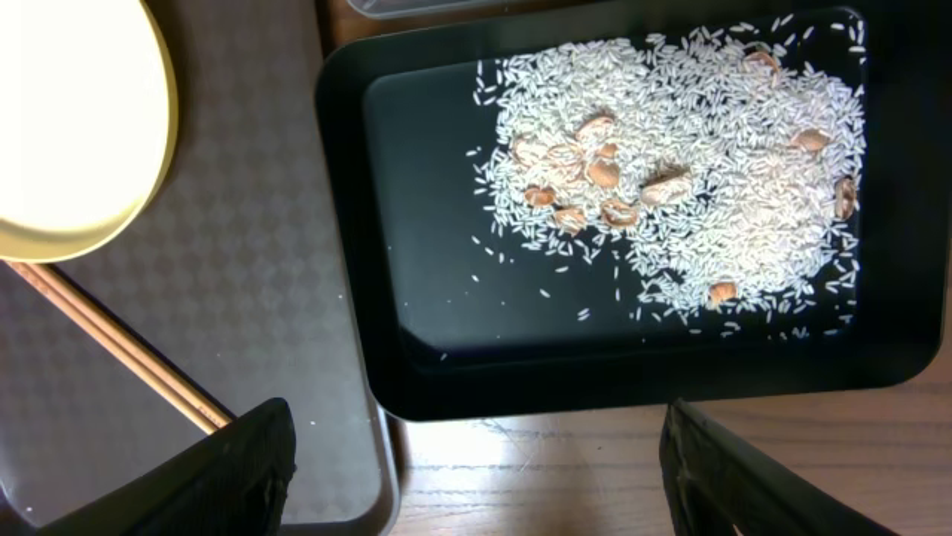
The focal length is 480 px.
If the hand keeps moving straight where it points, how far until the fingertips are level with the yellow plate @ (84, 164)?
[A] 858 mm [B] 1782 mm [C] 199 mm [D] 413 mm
C
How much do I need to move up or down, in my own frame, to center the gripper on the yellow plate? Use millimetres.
up: 10 mm
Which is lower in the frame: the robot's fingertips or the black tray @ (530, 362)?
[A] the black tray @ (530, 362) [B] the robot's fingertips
B
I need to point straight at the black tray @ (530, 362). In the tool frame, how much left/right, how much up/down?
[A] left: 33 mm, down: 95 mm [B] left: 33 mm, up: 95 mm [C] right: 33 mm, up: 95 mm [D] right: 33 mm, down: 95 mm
D
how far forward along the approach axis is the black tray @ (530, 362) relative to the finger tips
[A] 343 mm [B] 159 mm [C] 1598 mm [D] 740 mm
B
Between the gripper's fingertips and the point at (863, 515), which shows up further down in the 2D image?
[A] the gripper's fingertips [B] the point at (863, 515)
B
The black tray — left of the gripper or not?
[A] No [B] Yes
A
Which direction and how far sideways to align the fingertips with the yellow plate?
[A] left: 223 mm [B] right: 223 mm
A
